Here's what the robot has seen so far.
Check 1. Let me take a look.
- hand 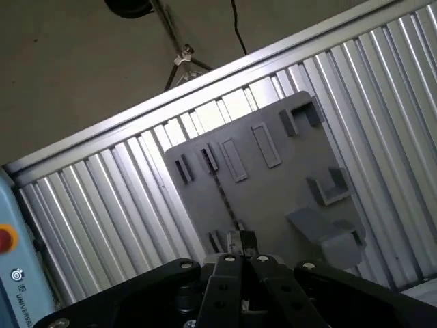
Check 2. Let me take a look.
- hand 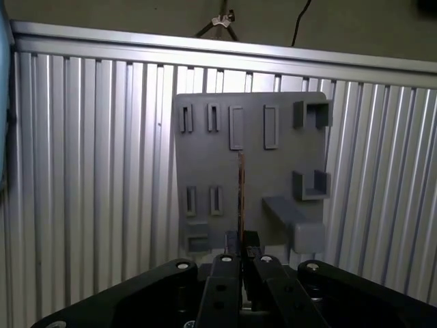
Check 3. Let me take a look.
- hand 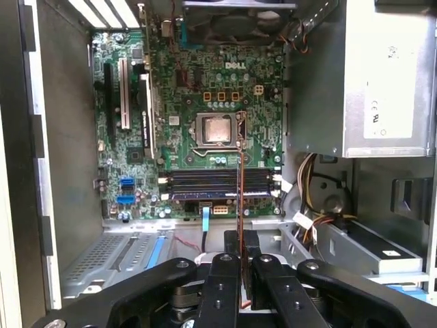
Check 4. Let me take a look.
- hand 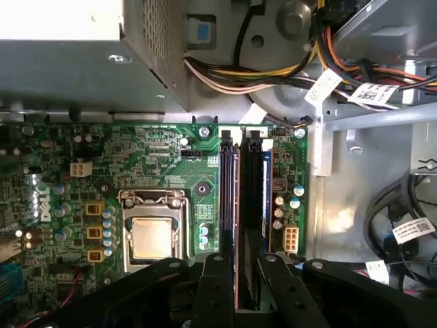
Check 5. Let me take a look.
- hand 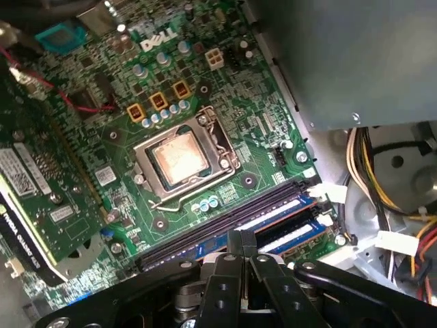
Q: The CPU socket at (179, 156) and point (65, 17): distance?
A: 10.5 centimetres
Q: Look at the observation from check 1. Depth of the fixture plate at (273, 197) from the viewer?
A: 35.8 centimetres
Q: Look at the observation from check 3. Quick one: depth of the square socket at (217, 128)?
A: 35.4 centimetres
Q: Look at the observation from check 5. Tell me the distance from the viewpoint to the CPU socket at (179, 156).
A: 19.6 centimetres
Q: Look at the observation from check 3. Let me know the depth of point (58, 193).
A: 26.0 centimetres
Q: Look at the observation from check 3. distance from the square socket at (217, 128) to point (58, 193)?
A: 19.6 centimetres
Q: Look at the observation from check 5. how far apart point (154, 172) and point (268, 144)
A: 8.7 centimetres
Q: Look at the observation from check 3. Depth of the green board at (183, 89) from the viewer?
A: 35.1 centimetres
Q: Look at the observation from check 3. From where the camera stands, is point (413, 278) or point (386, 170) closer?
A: point (413, 278)
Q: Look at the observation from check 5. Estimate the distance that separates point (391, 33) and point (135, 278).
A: 12.5 centimetres
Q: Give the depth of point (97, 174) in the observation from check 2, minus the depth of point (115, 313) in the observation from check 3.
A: 28.6 centimetres
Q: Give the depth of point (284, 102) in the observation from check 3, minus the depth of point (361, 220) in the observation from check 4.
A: 13.9 centimetres
